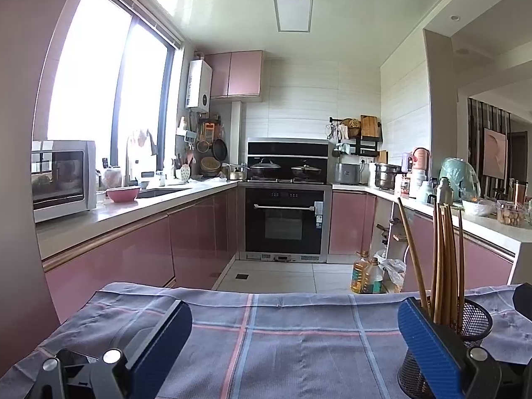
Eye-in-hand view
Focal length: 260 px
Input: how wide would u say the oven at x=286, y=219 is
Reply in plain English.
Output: The physical width of the oven at x=286, y=219 comes out to 0.84 m.
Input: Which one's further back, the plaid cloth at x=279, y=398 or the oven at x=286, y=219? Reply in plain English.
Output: Depth comparison of the plaid cloth at x=279, y=398 and the oven at x=286, y=219: the farther is the oven.
